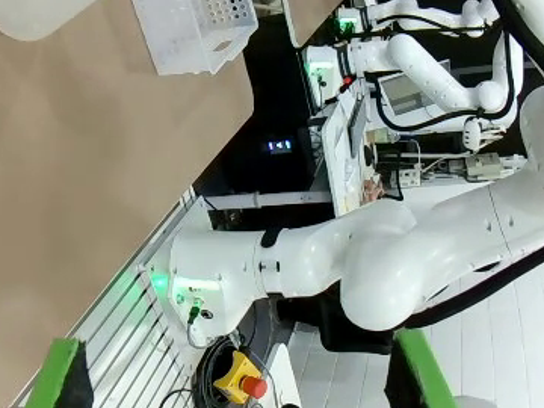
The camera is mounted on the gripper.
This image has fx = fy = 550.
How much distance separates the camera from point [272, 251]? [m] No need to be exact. 0.83 meters.
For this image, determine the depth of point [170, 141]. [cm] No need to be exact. Approximately 65 centimeters.
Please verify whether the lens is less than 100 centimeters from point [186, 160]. yes
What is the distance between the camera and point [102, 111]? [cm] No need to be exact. 53 centimeters or so.
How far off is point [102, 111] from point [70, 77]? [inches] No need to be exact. 2 inches or so.
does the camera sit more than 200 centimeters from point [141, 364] no
